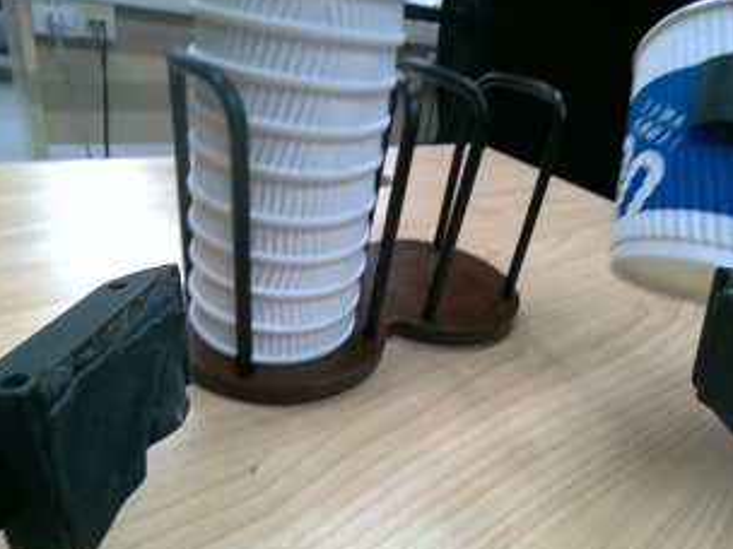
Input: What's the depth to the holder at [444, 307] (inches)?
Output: 11.4 in
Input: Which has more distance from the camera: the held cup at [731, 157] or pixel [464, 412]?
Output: Pixel [464, 412]
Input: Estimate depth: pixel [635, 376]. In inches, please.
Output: 10.9 in
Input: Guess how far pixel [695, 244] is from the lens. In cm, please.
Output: 16.1 cm
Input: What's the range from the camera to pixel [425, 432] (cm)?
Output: 22.0 cm
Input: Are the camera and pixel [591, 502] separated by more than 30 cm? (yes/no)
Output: No
